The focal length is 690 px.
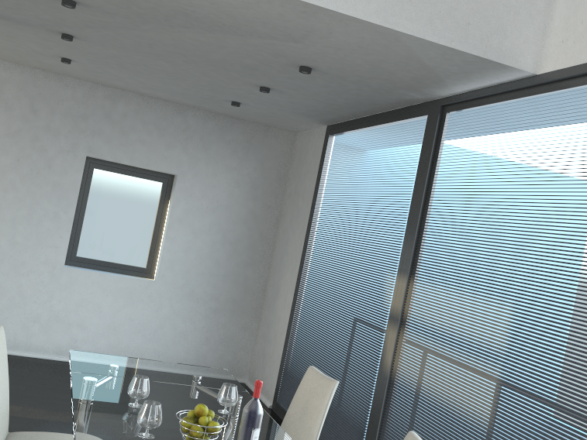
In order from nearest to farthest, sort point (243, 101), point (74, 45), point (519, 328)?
point (519, 328)
point (74, 45)
point (243, 101)

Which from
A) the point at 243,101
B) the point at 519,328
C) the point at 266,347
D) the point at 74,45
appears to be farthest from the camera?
the point at 266,347

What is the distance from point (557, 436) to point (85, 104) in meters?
5.22

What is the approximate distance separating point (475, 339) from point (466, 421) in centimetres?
43

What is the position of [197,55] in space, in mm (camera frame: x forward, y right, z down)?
(4678, -655, -1121)

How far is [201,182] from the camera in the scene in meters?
7.02

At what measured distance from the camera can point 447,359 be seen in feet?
12.9

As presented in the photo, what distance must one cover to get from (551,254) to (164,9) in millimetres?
2397

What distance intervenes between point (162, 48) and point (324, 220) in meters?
2.19

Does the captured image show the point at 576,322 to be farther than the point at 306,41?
No

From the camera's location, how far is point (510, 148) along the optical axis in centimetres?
372

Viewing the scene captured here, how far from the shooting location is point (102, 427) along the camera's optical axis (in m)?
2.68

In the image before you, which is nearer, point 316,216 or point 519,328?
point 519,328

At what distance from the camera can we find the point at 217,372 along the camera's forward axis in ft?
13.3

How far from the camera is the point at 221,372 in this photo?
4.10 metres

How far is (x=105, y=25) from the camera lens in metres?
4.37

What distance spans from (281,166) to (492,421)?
4.28 m

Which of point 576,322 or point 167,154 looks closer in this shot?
point 576,322

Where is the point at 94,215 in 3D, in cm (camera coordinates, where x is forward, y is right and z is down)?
(689, -200, -4)

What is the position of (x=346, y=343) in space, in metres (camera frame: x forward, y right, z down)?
(5.16, 0.39, 0.93)

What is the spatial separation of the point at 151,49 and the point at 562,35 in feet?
8.81

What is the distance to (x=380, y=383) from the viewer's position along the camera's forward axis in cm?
457

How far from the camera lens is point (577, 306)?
305 centimetres
